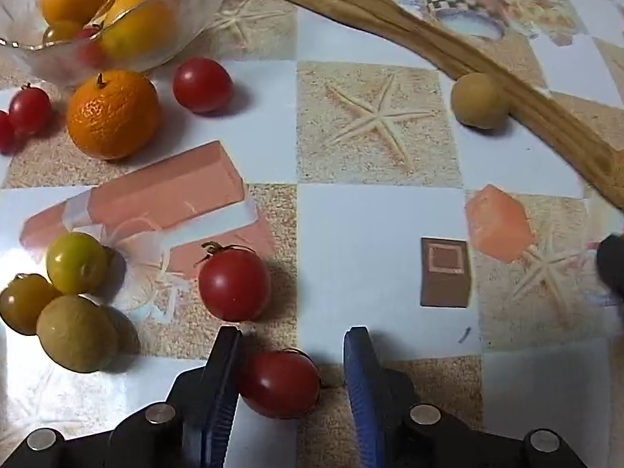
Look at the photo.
### Dragging the mouse pointer from the red cherry tomato at pixel (234, 283) to the orange at pixel (115, 110) in this image, which way would it move, left or right?
left

### Which side of the orange at pixel (115, 110) needs a block so the red cherry tomato at pixel (234, 283) can't slide sideways into it, left or right, from the camera's view?
right

